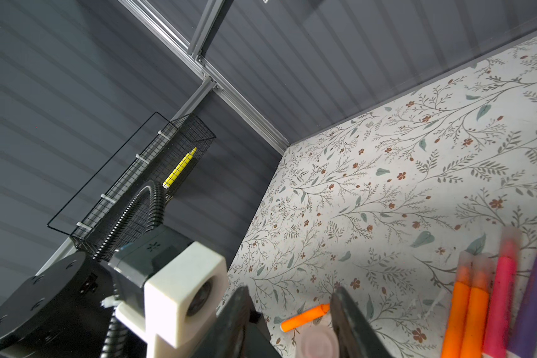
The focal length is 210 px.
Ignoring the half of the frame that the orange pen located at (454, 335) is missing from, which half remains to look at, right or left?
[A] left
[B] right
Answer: B
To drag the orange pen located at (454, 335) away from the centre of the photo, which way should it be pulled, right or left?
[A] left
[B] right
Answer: B
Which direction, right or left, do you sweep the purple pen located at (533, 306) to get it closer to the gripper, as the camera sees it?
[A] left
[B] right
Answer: A
